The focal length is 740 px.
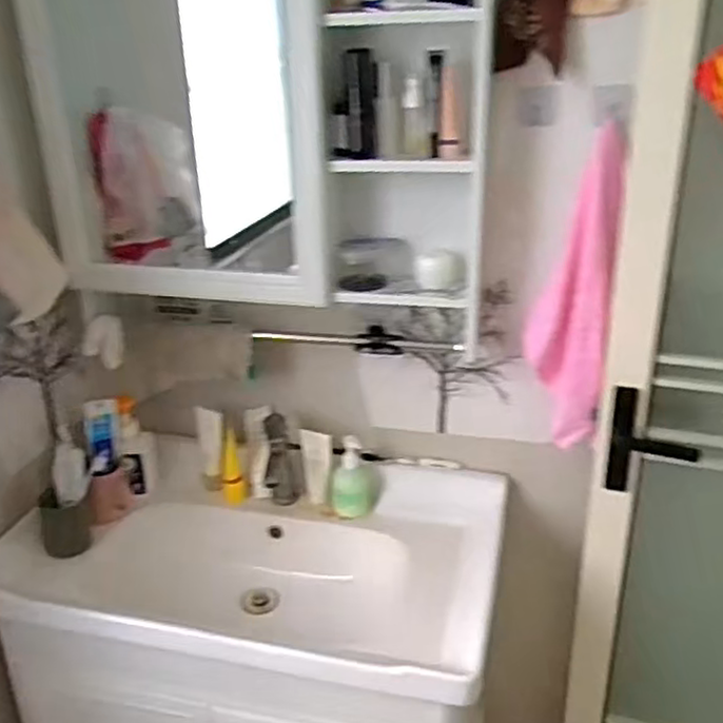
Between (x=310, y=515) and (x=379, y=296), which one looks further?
(x=310, y=515)

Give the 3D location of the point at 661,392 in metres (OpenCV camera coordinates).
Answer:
(0.450, 0.047, 1.110)

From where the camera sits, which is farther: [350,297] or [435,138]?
[350,297]

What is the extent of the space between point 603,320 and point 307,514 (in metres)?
0.628

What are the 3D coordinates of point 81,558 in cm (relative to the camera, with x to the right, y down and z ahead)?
(-47.6, 33.5, 126.0)

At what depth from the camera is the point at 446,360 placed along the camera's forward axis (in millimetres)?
1285

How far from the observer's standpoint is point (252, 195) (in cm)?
206.1

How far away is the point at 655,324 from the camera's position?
42.17 inches

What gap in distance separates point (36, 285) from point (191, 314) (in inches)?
10.99

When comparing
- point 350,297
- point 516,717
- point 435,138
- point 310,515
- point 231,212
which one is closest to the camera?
point 435,138

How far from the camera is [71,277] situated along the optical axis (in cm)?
125.0

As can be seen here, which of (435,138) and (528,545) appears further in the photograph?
(528,545)

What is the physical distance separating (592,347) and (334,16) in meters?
0.604

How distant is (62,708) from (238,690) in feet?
1.006

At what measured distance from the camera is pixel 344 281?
1.191m

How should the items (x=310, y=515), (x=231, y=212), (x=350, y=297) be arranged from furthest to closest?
(x=231, y=212) > (x=310, y=515) > (x=350, y=297)

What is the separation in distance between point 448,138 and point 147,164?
617mm

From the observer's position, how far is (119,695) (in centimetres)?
116.2

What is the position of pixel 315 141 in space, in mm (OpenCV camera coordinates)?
(-66, -318, 1072)

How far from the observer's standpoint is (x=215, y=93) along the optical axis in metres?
1.950

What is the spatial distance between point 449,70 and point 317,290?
0.373m

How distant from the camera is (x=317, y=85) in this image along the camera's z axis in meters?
1.047

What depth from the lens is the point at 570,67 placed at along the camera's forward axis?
3.376 feet
